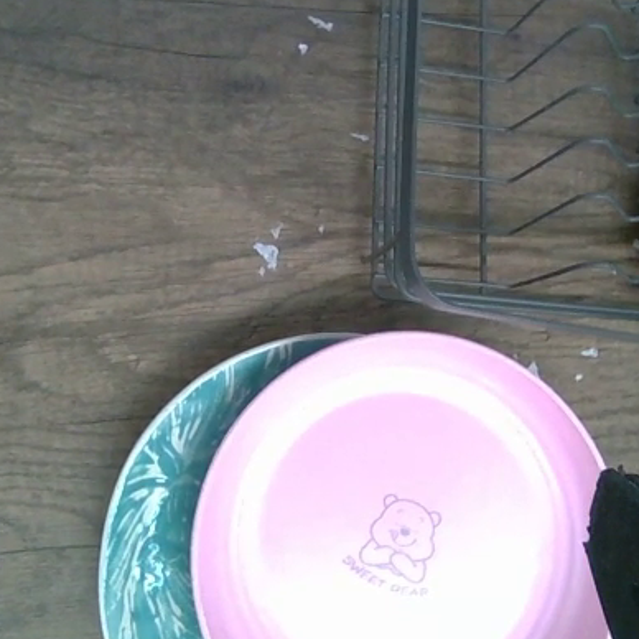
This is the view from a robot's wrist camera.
Question: right or left: where does the dish rack at pixel x=567, y=65 have to go to get to the pink plate at pixel x=396, y=498?
Answer: Left.

Question: which way does the teal floral plate at pixel x=150, y=625 need to move to get to the pink plate at pixel x=396, y=498? left or right?
Answer: Right.

Question: relative to the dish rack at pixel x=567, y=65, is the teal floral plate at pixel x=150, y=625 down or up in the photo
Answer: Down.

